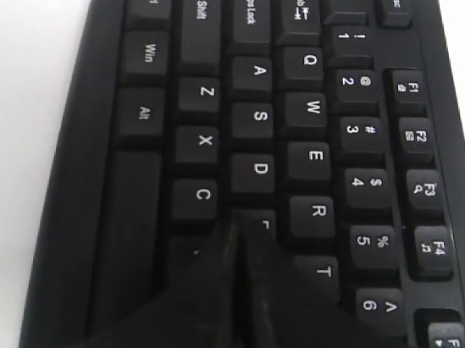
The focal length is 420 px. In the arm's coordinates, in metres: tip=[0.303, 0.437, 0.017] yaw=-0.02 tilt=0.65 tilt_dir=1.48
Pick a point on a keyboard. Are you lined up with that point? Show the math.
Keyboard: at (261, 122)
Going straight down, the gripper lands at: (237, 274)
Offset right in the image ≈ 0.008 m
Offset up in the image ≈ 0.052 m
Image right, in the arm's axes = (cos(yaw), sin(yaw)) = (cos(-0.02), sin(-0.02)) = (1.000, -0.020)
Image up, in the arm's axes = (-sin(yaw), cos(yaw)) = (0.020, 1.000)
Move = offset right × image right + offset up × image up = 0.008 × (1.000, -0.020) + 0.052 × (0.020, 1.000) = (0.009, 0.052) m
Goal = tip + move = (0.303, 0.437) + (0.009, 0.052) = (0.312, 0.489) m
Distance to move = √(0.009² + 0.052²) = 0.053 m
Lined up (within 0.02 m)? 0.053 ≥ 0.02, so no
